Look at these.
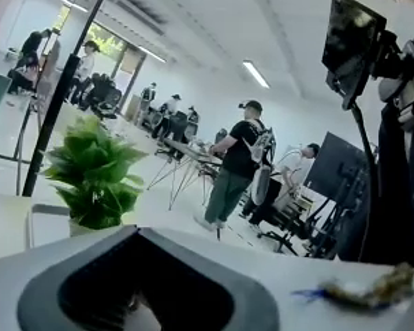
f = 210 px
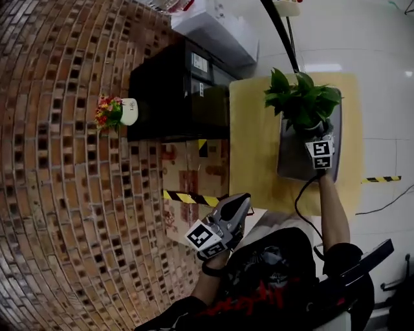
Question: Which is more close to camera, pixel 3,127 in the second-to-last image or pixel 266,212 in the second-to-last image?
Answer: Pixel 3,127 in the second-to-last image sits closer.

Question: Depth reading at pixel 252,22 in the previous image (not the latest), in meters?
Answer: Roughly 2.84 m.

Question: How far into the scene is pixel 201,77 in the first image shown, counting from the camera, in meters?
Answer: Roughly 4.74 m from the viewpoint.

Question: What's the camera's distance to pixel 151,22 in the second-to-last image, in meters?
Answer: It's roughly 3.64 m from the lens.

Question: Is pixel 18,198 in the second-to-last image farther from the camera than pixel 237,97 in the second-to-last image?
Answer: no

